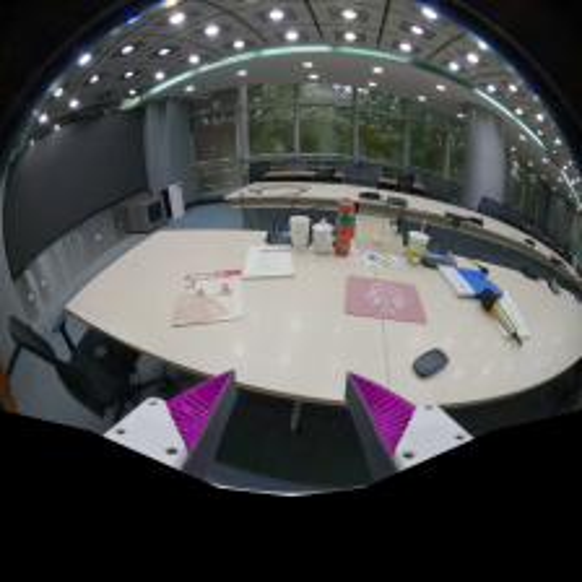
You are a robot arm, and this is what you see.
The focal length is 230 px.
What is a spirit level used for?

It is used to check whether a surface is perfectly horizontal or vertical.

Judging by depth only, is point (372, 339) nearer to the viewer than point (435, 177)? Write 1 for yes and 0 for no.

1

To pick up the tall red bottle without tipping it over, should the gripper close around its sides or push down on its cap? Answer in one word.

Sides

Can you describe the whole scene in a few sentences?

A two-jawed gripper faces a pale table in a meeting room, with papers, cups, a bottle and other small items spread across it. Behind it are more tables, a large dark screen on the left and tall windows with greenery outside. Rows of small round lights cover the ceiling.

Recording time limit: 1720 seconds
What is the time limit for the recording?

1720 seconds

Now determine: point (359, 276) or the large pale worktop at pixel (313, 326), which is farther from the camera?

point (359, 276)

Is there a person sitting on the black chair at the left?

No, the chair at the left is empty.

